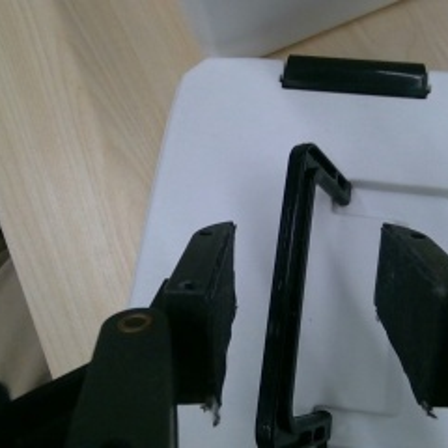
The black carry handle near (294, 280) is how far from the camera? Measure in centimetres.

Somewhere near 13.4 centimetres.

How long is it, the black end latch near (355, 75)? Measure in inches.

Best guess, 2.6 inches.

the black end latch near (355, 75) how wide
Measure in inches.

0.6 inches wide.

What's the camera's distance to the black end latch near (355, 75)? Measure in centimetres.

About 19.0 centimetres from the camera.

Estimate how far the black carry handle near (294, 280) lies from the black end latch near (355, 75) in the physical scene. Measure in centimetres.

roughly 10.9 centimetres

